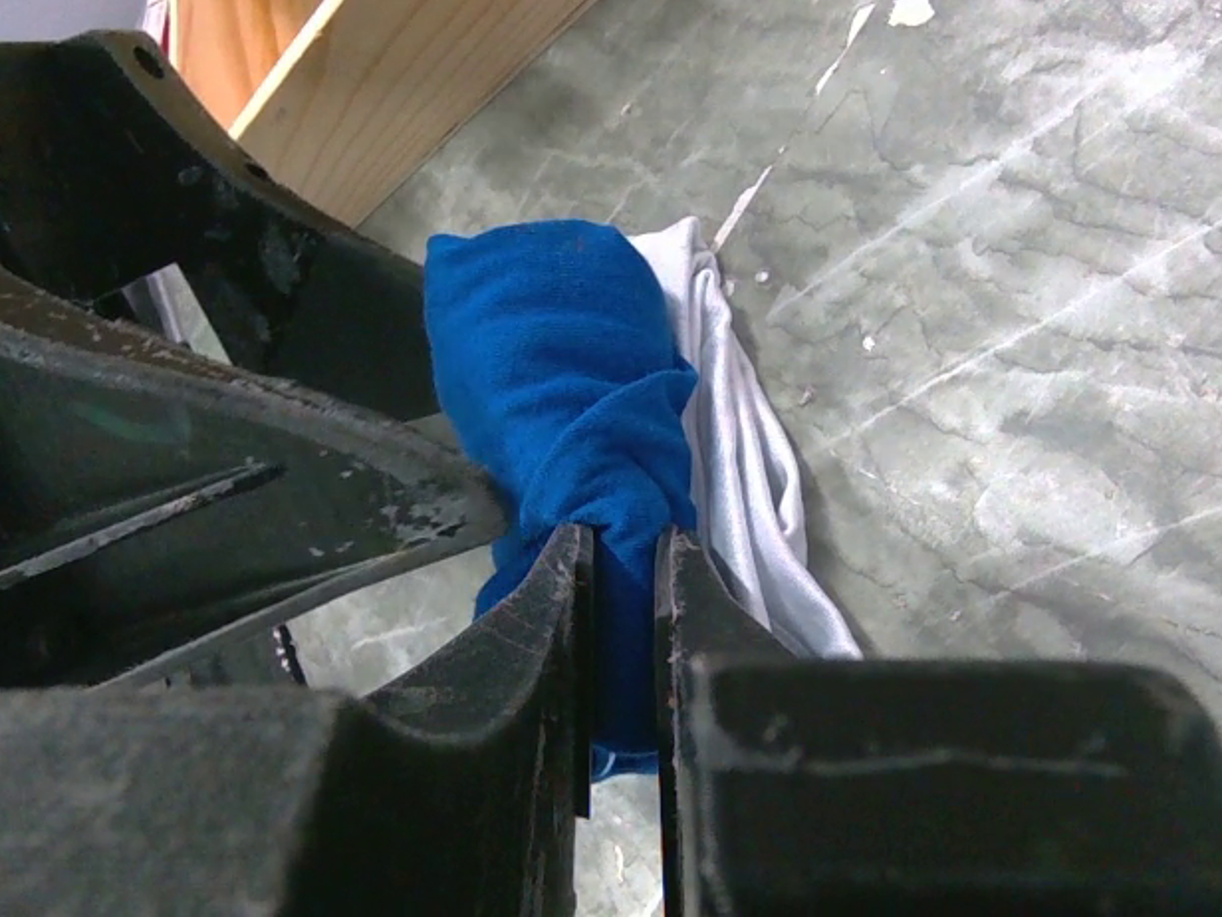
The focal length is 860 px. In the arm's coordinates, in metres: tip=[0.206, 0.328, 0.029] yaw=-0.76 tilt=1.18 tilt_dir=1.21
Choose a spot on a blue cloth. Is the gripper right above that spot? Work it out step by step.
Blue cloth: pixel (566, 382)
Going straight down, the gripper lands at: (737, 547)
Offset right in the picture ≈ -0.002 m
Offset up in the picture ≈ 0.027 m
Picture right, in the arm's axes = (cos(yaw), sin(yaw)) = (cos(-0.76), sin(-0.76)) = (0.725, -0.689)
Picture up, in the arm's axes = (-sin(yaw), cos(yaw)) = (0.689, 0.725)
Move = offset right * picture right + offset up * picture up = -0.002 * (0.725, -0.689) + 0.027 * (0.689, 0.725) = (0.017, 0.021) m
Goal = tip + move = (0.206, 0.328) + (0.017, 0.021) = (0.223, 0.349) m
Distance to move = sqrt(0.017^2 + 0.021^2) = 0.027 m
Lined up (within 0.02 m)? 0.027 >= 0.02, so no
